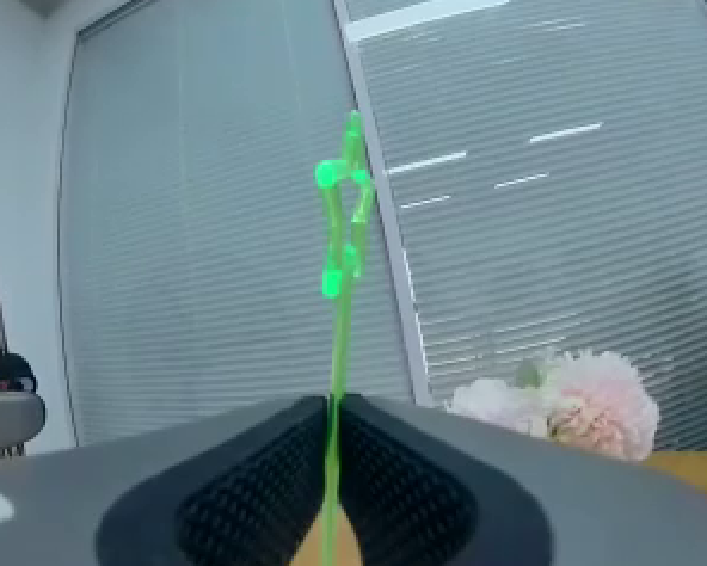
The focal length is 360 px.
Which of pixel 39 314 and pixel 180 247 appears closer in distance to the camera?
pixel 180 247

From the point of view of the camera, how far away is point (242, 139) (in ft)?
2.953

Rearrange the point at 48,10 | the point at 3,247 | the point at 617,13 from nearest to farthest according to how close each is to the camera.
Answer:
the point at 617,13
the point at 3,247
the point at 48,10

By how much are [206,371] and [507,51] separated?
112.8 centimetres

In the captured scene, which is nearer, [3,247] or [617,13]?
[617,13]

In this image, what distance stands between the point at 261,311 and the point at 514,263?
1.960ft

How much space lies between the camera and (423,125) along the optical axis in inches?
31.55

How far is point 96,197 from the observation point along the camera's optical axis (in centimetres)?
100.3

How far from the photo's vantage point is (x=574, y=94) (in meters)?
0.731

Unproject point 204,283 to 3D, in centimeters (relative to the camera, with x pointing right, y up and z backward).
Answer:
(-39.1, -0.8, -91.3)

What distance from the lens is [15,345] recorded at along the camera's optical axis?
3.097 ft

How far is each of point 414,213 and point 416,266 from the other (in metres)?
0.119

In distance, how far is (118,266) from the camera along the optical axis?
974mm

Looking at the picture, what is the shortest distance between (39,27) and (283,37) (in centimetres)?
139.7

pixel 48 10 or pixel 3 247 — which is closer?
pixel 3 247

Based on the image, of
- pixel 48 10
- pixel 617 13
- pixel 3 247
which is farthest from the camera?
pixel 48 10

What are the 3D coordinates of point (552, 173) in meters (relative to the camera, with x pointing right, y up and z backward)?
(0.458, 0.235, -0.745)

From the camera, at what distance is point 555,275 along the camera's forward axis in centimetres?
74.6

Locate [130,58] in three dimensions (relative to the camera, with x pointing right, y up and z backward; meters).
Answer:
(-0.808, 0.782, -1.004)

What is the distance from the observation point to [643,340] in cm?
70.5

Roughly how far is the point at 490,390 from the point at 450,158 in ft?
2.227

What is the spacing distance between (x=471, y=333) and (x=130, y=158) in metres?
1.098

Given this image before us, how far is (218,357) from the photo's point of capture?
901mm
